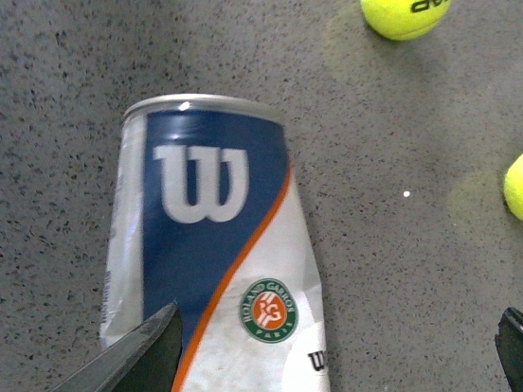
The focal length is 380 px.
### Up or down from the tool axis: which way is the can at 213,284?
down

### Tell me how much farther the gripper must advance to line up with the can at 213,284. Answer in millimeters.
49mm

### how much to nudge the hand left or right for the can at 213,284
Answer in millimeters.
45mm to the left

